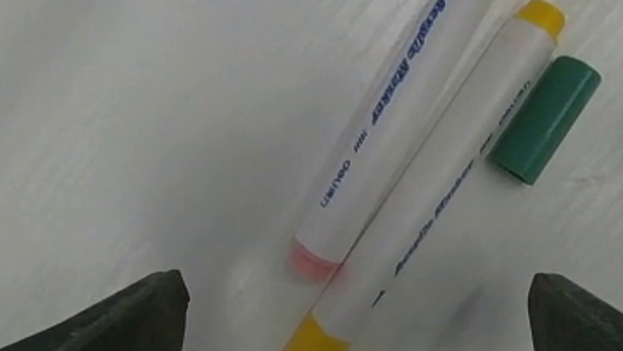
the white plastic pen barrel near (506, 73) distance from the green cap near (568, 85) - 1.5 centimetres.
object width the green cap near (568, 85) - 1.2 centimetres.
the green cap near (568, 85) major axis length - 3.0 centimetres.
